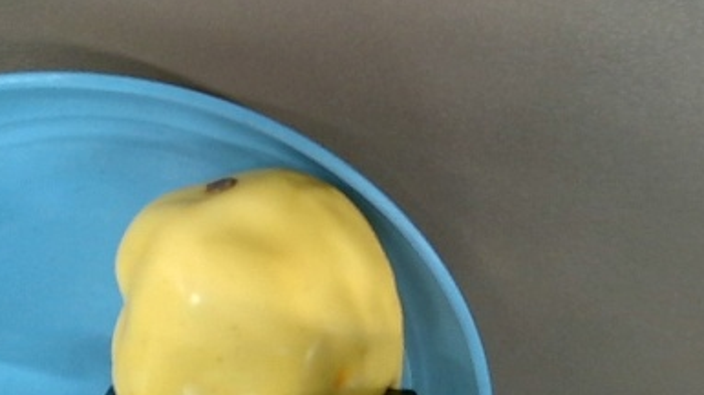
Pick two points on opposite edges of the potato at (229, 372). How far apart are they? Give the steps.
Physical span ≈ 5.9 cm
Edge pixels: (112, 372), (401, 372)
Apparent span = 401 − 112 = 289 px
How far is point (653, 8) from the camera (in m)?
0.17
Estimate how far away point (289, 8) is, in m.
0.17
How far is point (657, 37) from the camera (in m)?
0.17
